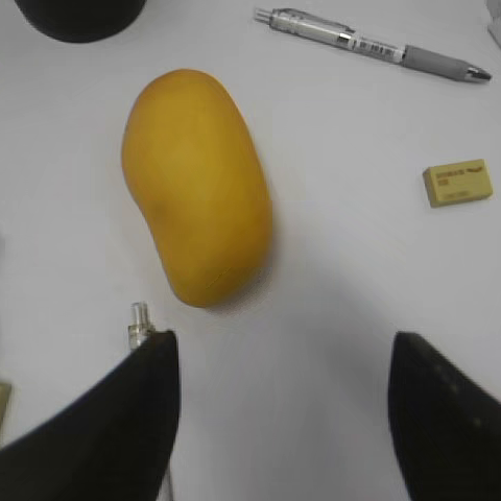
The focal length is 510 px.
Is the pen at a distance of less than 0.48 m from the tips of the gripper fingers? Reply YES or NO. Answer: YES.
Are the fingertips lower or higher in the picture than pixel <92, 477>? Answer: Higher.
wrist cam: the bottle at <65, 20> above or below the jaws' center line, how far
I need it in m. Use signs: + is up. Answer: 0.082
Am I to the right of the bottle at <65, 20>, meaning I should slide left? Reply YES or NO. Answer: YES.
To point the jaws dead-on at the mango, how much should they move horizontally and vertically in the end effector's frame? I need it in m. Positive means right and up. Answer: [-0.038, 0.017]
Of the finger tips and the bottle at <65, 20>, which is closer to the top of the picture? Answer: The bottle at <65, 20>.
